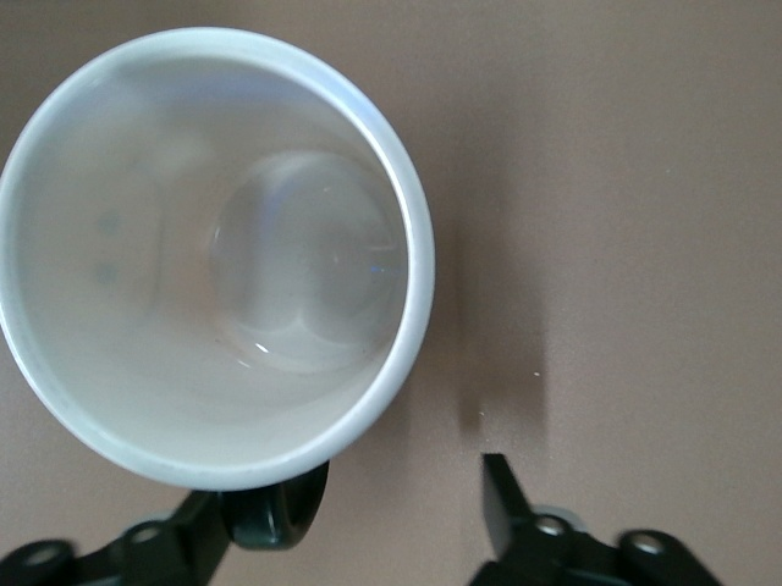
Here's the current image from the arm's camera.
Which half, top or bottom, does the white mug occupy after the frame is given a three-quarter turn clockwise?
Answer: bottom
After a top-bottom mirror of this image, would the white mug sit in the left or right half?
Answer: left
